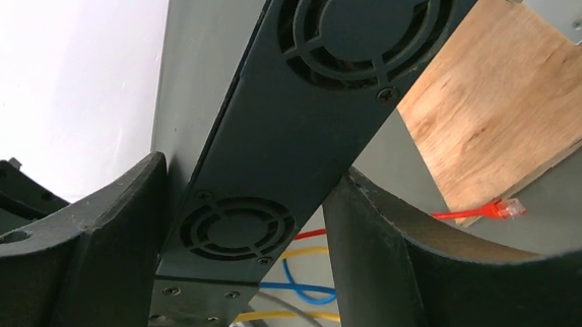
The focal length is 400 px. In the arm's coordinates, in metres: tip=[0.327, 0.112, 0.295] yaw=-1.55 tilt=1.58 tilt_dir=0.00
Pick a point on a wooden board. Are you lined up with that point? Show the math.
Wooden board: at (493, 112)
Where the gripper would land if lowered straight down: (247, 159)
Gap right in the image ~ -0.034 m, after correcting for the viewing angle (in raw pixels, the point is right of the landing spot)
Gap up in the image ~ 0.152 m
Image right, in the arm's axes = (cos(yaw), sin(yaw)) = (cos(-1.55), sin(-1.55)) = (0.021, -1.000)
Image up, in the arm's axes = (-sin(yaw), cos(yaw)) = (1.000, 0.021)
Move = gap right * image right + gap up * image up = -0.034 * (0.021, -1.000) + 0.152 * (1.000, 0.021) = (0.151, 0.037) m
New position = tip + move = (0.327, 0.112) + (0.151, 0.037) = (0.478, 0.149) m
Distance to move = sqrt(0.151**2 + 0.037**2) = 0.155 m
Lined up (within 0.02 m)? 0.155 >= 0.02, so no
